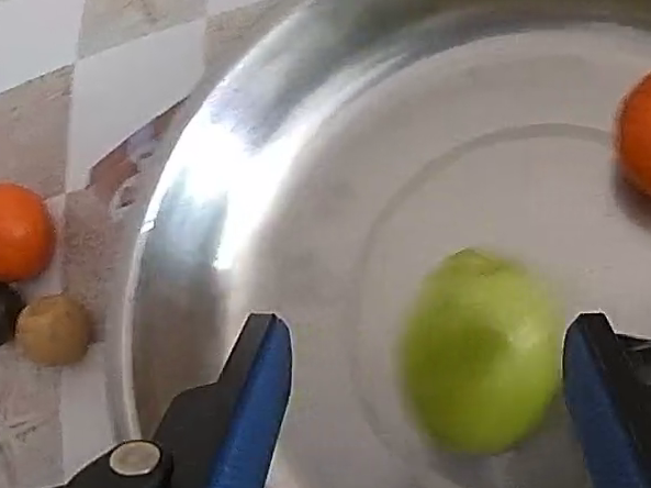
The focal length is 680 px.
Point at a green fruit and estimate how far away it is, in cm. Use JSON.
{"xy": [482, 336], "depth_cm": 15.5}
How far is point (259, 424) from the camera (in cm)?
9.3
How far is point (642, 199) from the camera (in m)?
0.186
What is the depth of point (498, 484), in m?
0.162
